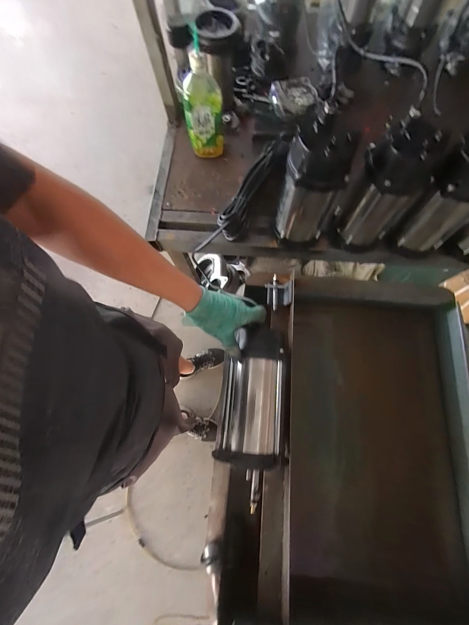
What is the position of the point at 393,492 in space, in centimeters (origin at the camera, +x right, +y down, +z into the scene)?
(41.9, 47.4, 56.3)

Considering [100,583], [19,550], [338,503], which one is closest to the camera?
[19,550]

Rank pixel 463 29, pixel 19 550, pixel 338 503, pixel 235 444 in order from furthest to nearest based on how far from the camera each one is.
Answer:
pixel 463 29
pixel 338 503
pixel 235 444
pixel 19 550

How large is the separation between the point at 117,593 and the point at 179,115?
2.00 meters

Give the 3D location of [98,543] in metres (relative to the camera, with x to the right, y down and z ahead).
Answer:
(-0.648, 1.121, 1.120)

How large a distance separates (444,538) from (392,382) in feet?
1.24

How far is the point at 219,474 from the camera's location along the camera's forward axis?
49.6 cm

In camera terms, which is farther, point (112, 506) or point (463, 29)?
point (112, 506)

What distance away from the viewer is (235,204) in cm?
66.2

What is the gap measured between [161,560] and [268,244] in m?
1.51

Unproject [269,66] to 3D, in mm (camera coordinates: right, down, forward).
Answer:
(131, -849, 883)

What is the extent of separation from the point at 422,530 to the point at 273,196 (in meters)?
0.92

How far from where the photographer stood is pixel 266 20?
928mm

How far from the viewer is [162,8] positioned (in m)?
0.76

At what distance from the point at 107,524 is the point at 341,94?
206.2 centimetres

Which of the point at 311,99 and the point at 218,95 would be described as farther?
the point at 311,99

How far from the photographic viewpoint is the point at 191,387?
4.292 ft

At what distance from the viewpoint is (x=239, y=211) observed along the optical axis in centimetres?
65.2

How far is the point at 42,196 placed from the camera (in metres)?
0.30

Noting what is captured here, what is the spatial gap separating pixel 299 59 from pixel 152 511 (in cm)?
198.6

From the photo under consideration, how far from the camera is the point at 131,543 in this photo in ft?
3.69

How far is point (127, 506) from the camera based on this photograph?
1166 millimetres

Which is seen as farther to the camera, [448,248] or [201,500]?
[201,500]
